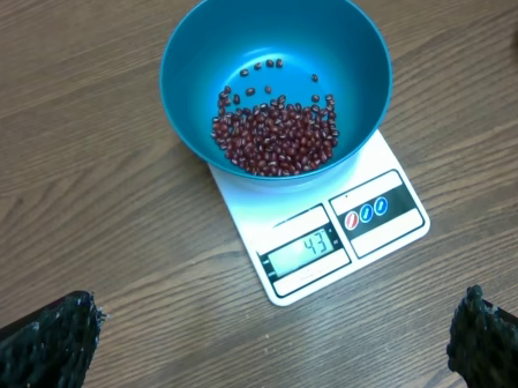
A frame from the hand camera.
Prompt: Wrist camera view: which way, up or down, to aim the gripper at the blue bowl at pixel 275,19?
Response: Up

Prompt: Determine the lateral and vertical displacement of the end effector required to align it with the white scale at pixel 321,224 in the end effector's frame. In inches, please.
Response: Right: 1.4 in, down: 4.0 in

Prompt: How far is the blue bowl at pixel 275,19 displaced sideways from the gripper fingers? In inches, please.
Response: Left: 0.2 in

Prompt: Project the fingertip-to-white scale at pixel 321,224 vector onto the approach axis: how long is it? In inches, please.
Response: ~7.8 in

